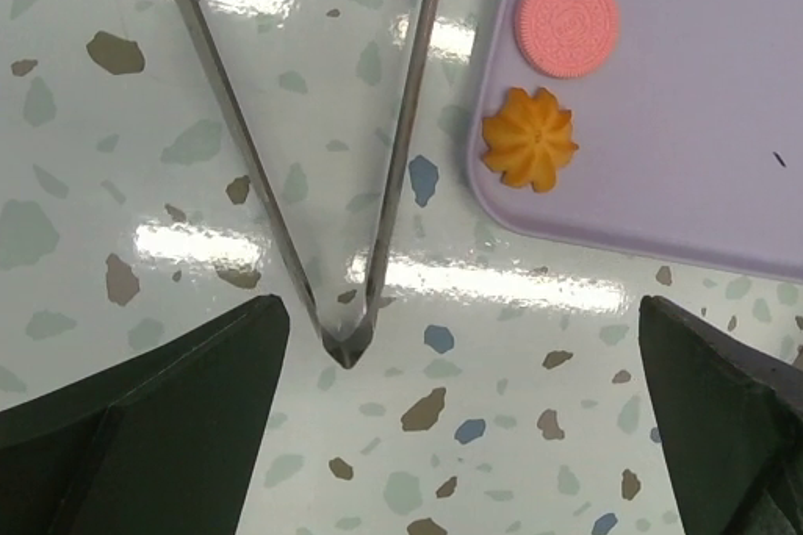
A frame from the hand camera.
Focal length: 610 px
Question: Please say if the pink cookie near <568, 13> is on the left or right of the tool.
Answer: Right

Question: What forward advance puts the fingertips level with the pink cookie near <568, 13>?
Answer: 5.7 in

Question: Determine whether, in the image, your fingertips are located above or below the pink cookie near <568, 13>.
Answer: Below

